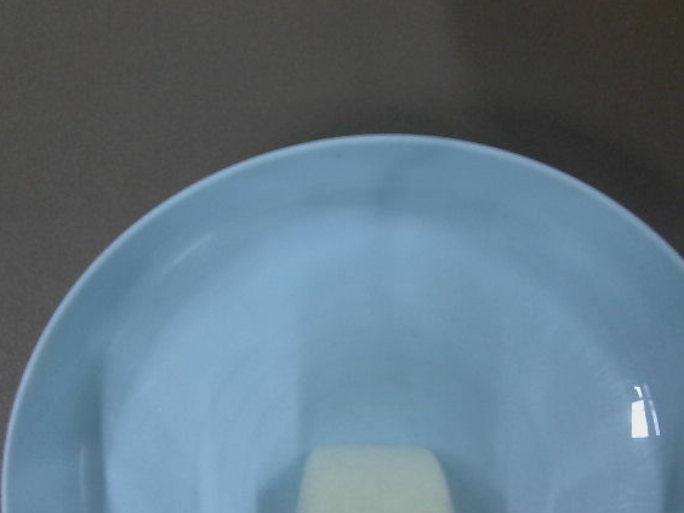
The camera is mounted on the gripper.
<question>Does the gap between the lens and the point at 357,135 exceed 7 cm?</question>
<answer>Yes.</answer>
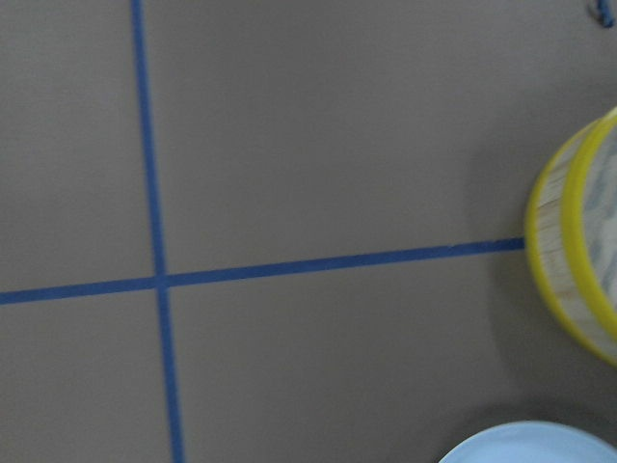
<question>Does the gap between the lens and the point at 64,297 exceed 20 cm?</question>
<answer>Yes.</answer>
